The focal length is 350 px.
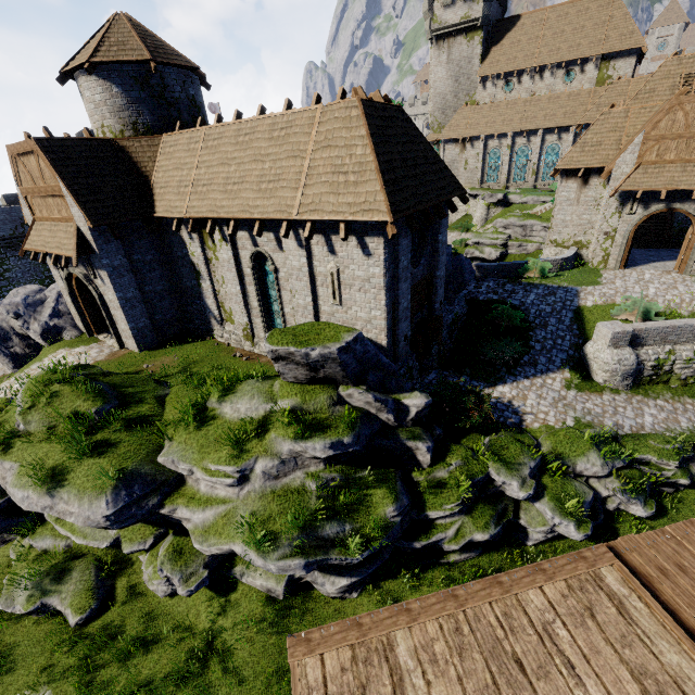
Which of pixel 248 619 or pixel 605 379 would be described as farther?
pixel 605 379

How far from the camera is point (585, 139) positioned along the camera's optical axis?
23.1 meters

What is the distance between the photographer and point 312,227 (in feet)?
37.1

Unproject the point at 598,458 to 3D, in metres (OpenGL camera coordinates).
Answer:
(8.70, -3.85, -12.03)

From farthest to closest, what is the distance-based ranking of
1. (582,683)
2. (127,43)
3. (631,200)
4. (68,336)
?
1. (631,200)
2. (68,336)
3. (127,43)
4. (582,683)

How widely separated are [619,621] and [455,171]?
157ft

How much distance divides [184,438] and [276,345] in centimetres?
400

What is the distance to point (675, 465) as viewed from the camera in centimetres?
1240

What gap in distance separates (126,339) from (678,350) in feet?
85.2

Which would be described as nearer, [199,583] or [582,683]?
[582,683]

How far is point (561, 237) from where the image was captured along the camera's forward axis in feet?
84.5

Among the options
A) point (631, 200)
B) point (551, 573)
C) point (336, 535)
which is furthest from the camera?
point (631, 200)

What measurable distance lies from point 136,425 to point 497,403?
13.4 m

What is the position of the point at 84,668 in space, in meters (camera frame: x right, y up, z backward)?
(-6.91, -8.42, -9.12)

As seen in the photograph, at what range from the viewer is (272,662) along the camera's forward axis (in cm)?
912

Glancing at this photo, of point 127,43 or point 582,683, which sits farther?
point 127,43

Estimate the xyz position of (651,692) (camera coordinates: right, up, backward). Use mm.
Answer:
(3620, -4112, -4145)

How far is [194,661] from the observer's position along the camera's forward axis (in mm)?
9180

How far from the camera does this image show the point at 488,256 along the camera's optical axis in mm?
31375

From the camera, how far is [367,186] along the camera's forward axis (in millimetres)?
10148

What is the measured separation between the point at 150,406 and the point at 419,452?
9.05 metres

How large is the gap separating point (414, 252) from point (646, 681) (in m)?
12.3

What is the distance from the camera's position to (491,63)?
1571 inches
